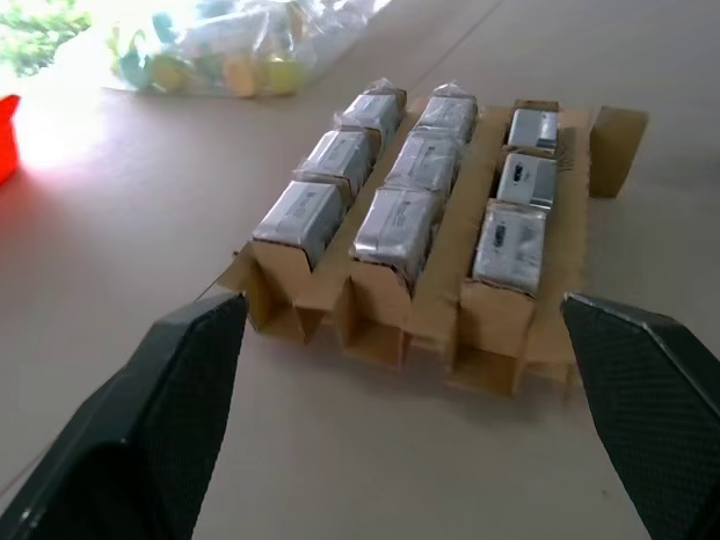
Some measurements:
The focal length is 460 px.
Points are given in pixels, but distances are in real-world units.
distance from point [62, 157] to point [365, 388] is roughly 12.9 in
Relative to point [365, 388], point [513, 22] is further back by 10.3 in.
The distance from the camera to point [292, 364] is 8.1 in.
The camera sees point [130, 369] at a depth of 2.6 in.
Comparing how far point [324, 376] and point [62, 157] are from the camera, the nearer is point [324, 376].
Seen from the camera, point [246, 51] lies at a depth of 14.2 in.
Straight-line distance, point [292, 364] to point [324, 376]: 0.6 in.
